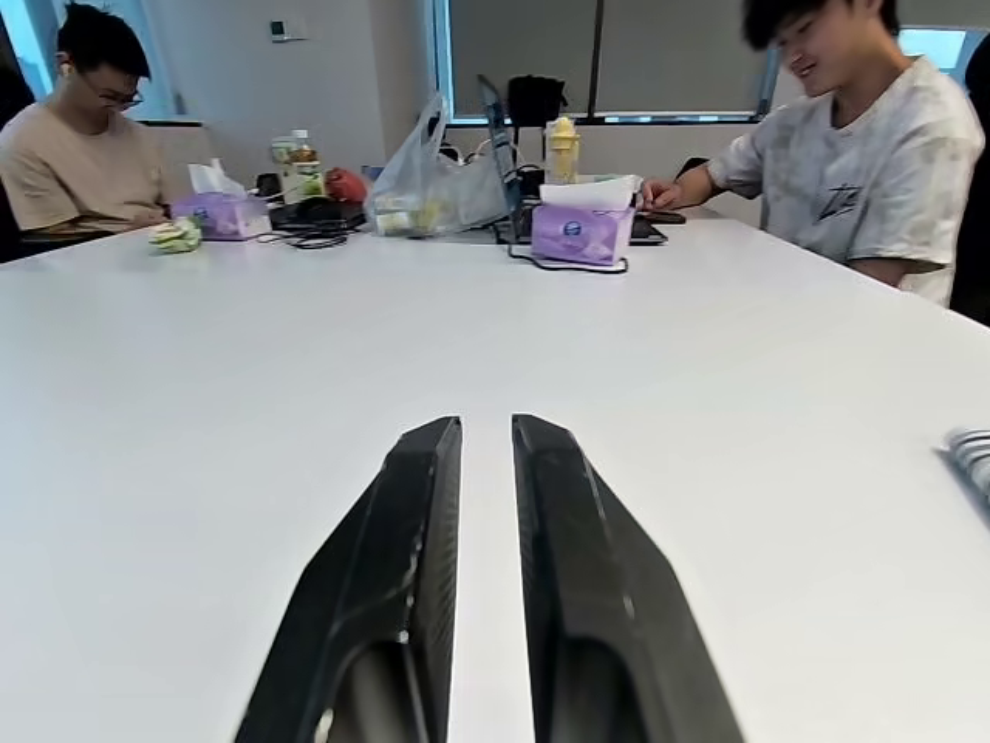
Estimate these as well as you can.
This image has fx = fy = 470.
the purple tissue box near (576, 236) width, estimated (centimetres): 6.8
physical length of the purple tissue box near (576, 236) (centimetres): 13.2
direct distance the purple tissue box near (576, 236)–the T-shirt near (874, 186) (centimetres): 56.4
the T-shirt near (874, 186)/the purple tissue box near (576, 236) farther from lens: T-shirt
